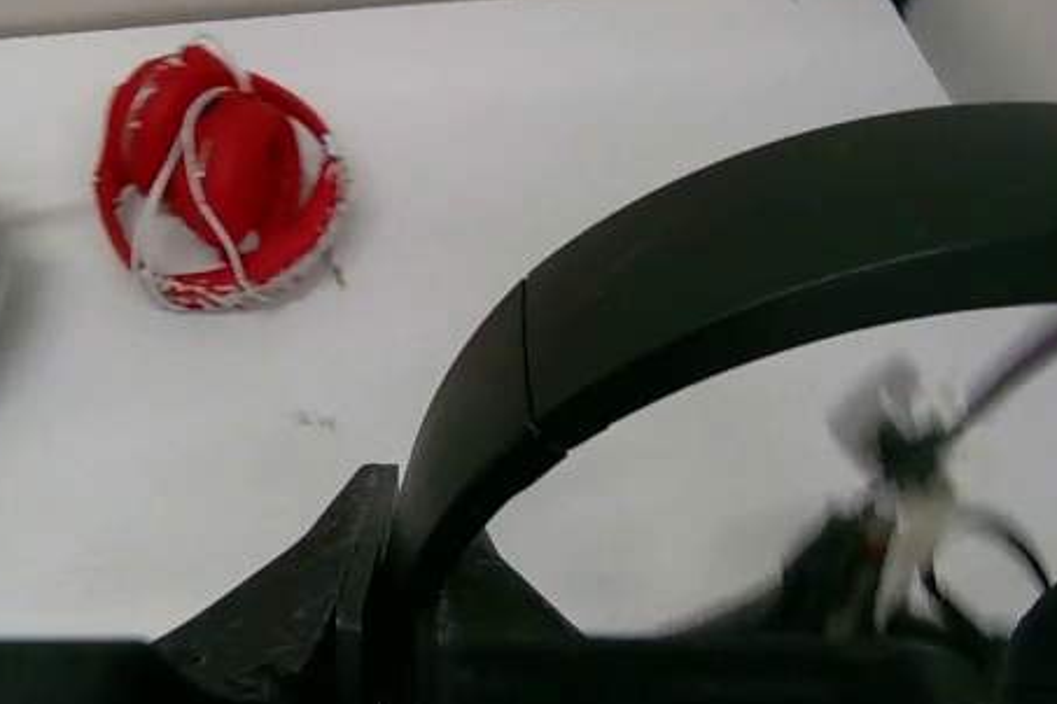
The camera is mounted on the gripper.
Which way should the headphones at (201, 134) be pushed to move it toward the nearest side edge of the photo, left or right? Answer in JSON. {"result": "left"}
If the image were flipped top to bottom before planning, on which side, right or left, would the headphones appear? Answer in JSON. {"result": "left"}
